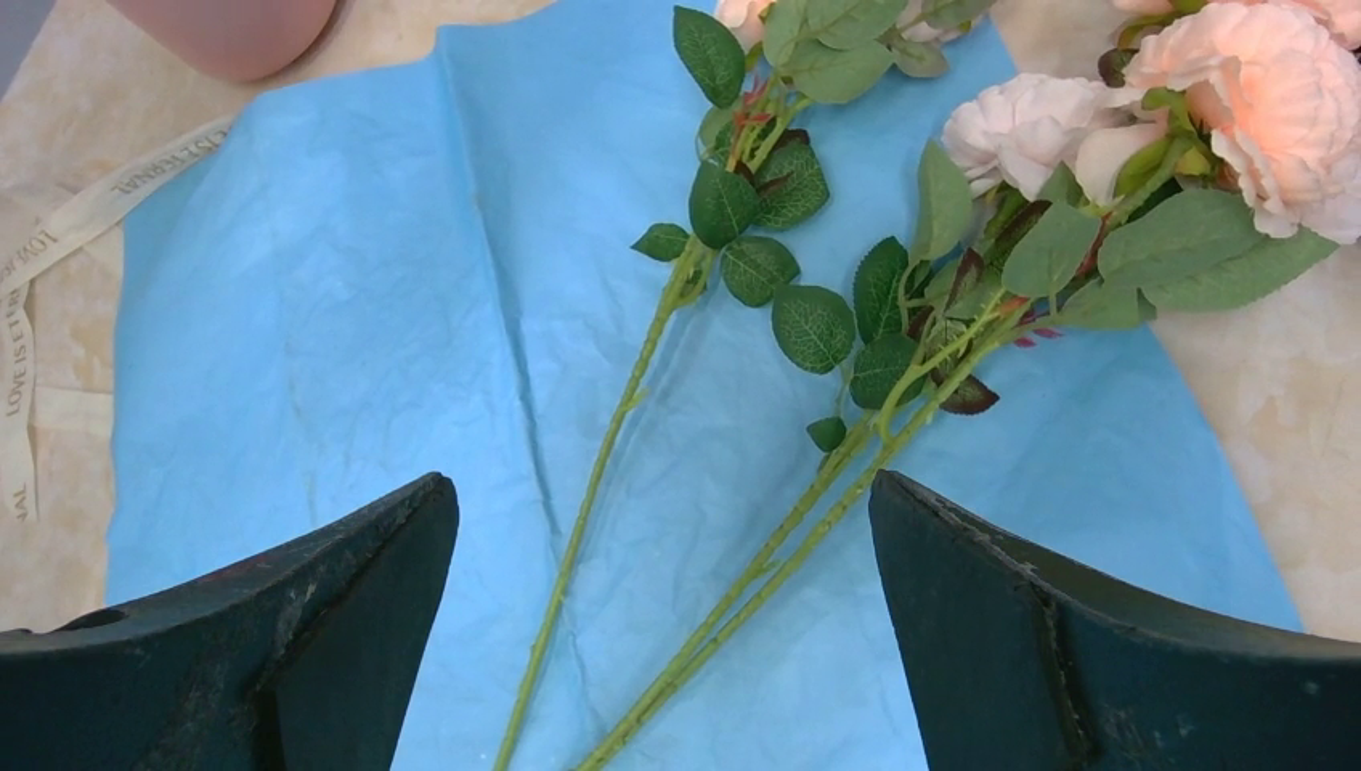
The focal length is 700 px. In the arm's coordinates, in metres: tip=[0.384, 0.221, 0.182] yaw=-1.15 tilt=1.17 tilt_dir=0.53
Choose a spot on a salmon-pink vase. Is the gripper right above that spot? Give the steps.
Salmon-pink vase: pixel (238, 39)
Spot straight below the gripper: (762, 541)
Error right in the picture ≈ -0.295 m
Error up in the picture ≈ 0.292 m
Picture right, in the arm's axes = (cos(yaw), sin(yaw)) = (cos(-1.15), sin(-1.15)) = (0.408, -0.913)
Picture up, in the arm's axes = (-sin(yaw), cos(yaw)) = (0.913, 0.408)
Move = error right * picture right + error up * picture up = -0.295 * (0.408, -0.913) + 0.292 * (0.913, 0.408) = (0.146, 0.388) m
Target = tip + move = (0.384, 0.221) + (0.146, 0.388) = (0.530, 0.609) m
Distance to move = sqrt(0.146^2 + 0.388^2) = 0.415 m
Lined up (within 0.02 m)? 0.415 >= 0.02, so no
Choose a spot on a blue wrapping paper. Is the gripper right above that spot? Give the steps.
Blue wrapping paper: pixel (389, 288)
Spot straight below the gripper: (762, 541)
Error right in the picture ≈ -0.200 m
Error up in the picture ≈ 0.139 m
Picture right, in the arm's axes = (cos(yaw), sin(yaw)) = (cos(-1.15), sin(-1.15)) = (0.408, -0.913)
Picture up, in the arm's axes = (-sin(yaw), cos(yaw)) = (0.913, 0.408)
Move = error right * picture right + error up * picture up = -0.200 * (0.408, -0.913) + 0.139 * (0.913, 0.408) = (0.045, 0.239) m
Target = tip + move = (0.384, 0.221) + (0.045, 0.239) = (0.429, 0.460) m
Distance to move = sqrt(0.045^2 + 0.239^2) = 0.243 m
Lined up (within 0.02 m)? 0.243 >= 0.02, so no
